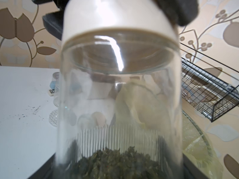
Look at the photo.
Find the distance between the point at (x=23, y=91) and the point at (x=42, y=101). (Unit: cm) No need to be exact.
11cm
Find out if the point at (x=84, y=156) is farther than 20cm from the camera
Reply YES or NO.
NO
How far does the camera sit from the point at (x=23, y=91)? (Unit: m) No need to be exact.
0.46m
